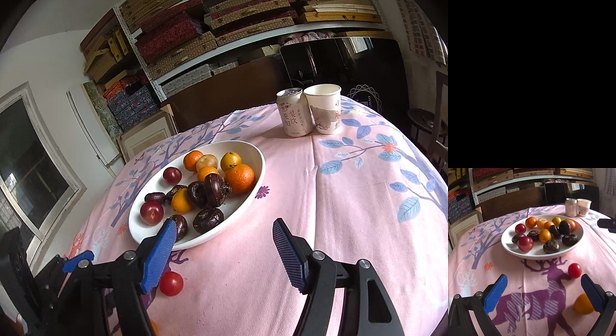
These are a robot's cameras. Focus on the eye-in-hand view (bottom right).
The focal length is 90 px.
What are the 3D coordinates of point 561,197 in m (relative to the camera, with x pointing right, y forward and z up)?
(0.369, 0.996, 0.721)

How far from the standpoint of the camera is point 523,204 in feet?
3.45

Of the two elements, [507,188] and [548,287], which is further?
[507,188]

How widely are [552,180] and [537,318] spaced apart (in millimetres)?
1455

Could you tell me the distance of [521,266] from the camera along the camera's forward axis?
0.21 metres

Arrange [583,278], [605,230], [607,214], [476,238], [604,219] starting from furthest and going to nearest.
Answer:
[607,214] > [476,238] > [605,230] > [604,219] > [583,278]

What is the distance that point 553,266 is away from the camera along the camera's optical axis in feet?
0.66

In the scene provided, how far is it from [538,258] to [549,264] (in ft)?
0.11

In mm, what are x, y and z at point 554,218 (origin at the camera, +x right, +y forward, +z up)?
(80, 304, 122)

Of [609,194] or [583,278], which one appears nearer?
[583,278]

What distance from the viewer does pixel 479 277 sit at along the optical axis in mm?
209

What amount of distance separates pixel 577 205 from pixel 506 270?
0.42m

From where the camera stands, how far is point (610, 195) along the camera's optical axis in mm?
787

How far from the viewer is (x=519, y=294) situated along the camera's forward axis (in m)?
0.16

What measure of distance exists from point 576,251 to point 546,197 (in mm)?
1024

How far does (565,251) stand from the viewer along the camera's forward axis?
17.5 centimetres

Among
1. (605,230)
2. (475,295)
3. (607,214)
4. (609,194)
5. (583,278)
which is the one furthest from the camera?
(607,214)

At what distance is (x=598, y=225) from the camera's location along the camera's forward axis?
0.13 meters

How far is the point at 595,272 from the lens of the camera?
15.9cm

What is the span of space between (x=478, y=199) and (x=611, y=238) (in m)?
1.40

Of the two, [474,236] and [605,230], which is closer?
[605,230]

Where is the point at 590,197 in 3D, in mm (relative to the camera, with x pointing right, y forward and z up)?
(894, 1006, 874)

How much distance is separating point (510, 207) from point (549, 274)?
110.2 centimetres
